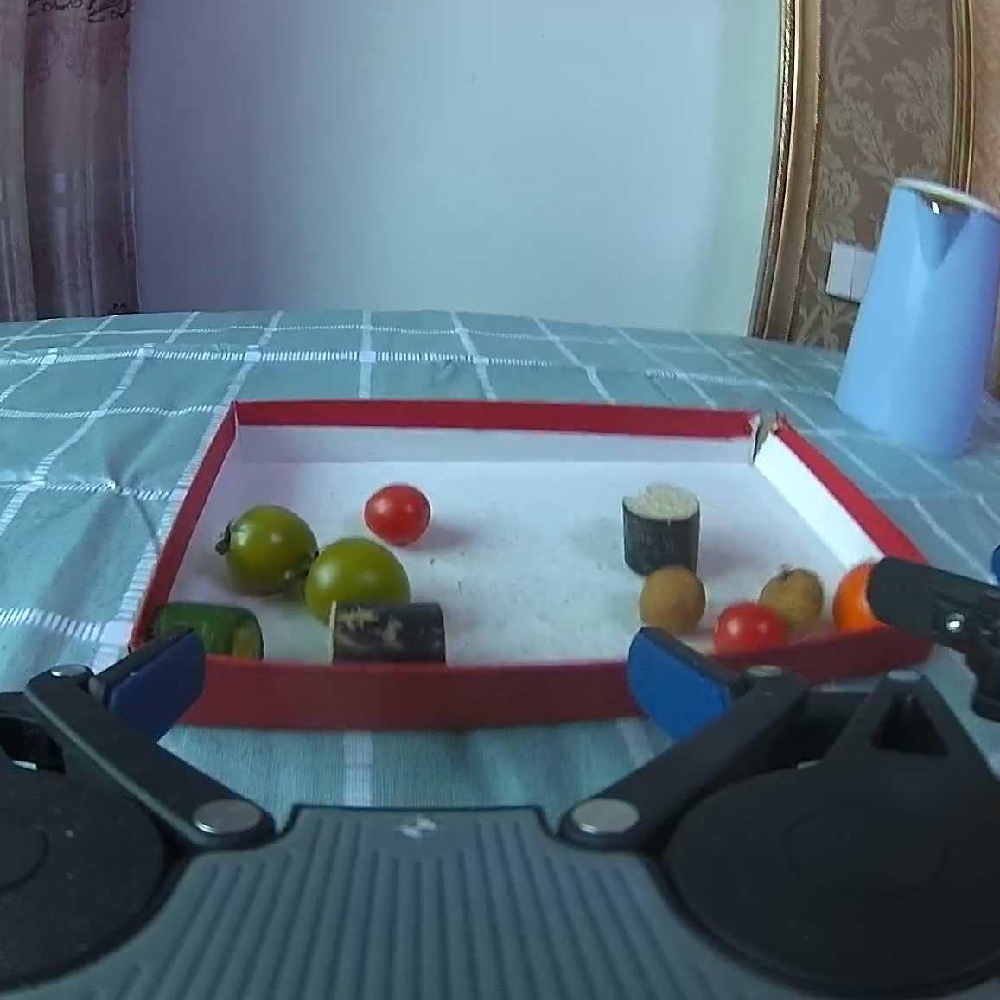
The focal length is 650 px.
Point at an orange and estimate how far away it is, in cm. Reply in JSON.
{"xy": [850, 597], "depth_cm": 21.8}
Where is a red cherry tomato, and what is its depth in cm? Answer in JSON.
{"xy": [399, 511], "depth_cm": 26.6}
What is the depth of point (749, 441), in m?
0.362
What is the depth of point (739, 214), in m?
0.974
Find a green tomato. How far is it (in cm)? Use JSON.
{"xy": [351, 570], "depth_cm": 21.2}
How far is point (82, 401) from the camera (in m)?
0.404
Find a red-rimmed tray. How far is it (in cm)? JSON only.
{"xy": [519, 557], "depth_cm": 27.3}
